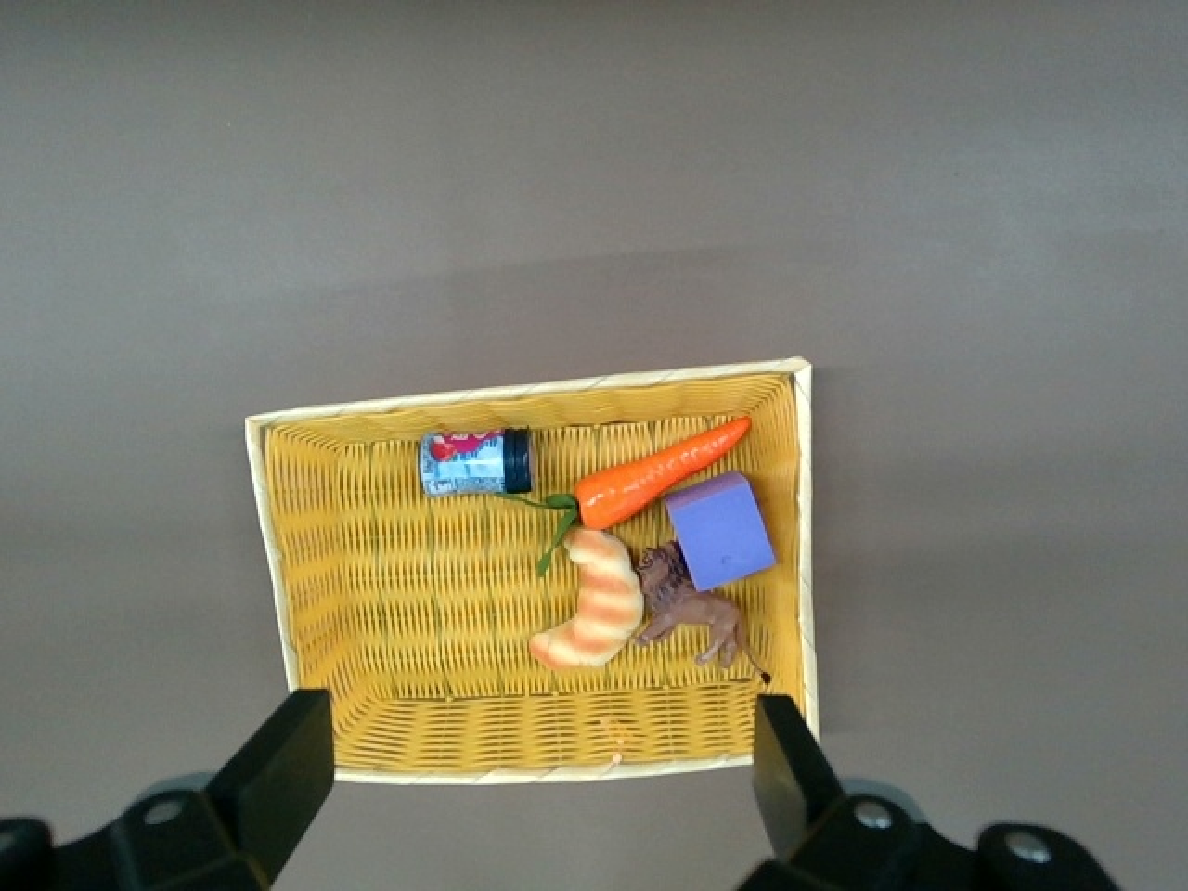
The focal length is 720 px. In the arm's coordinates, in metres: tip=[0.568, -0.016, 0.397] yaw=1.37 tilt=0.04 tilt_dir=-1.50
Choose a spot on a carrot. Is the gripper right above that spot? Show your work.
Carrot: pixel (613, 492)
Going straight down, the gripper lands at: (600, 461)
Gap right in the image ≈ 0.010 m
Gap up in the image ≈ -0.018 m
Image right, in the arm's axes = (cos(yaw), sin(yaw)) = (cos(1.37), sin(1.37)) = (0.199, 0.980)
Image up, in the arm's axes = (-sin(yaw), cos(yaw)) = (-0.980, 0.199)
Move = gap right * image right + gap up * image up = 0.010 * (0.199, 0.980) + (-0.018) * (-0.980, 0.199) = (0.020, 0.006) m
Target = tip + move = (0.568, -0.016) + (0.020, 0.006) = (0.588, -0.010) m
Length of the move = sqrt(0.020^2 + 0.006^2) = 0.021 m
Lined up (within 0.02 m)? 0.021 >= 0.02, so no
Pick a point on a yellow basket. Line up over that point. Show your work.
Yellow basket: pixel (414, 602)
Going straight down, the gripper lands at: (600, 461)
Gap right in the image ≈ -0.149 m
Gap up in the image ≈ -0.113 m
Image right, in the arm's axes = (cos(yaw), sin(yaw)) = (cos(1.37), sin(1.37)) = (0.199, 0.980)
Image up, in the arm's axes = (-sin(yaw), cos(yaw)) = (-0.980, 0.199)
Move = gap right * image right + gap up * image up = -0.149 * (0.199, 0.980) + (-0.113) * (-0.980, 0.199) = (0.081, -0.169) m
Target = tip + move = (0.568, -0.016) + (0.081, -0.169) = (0.649, -0.185) m
Length of the move = sqrt(0.081^2 + (-0.169)^2) = 0.187 m
Already lined up (within 0.02 m)? 0.187 >= 0.02, so no
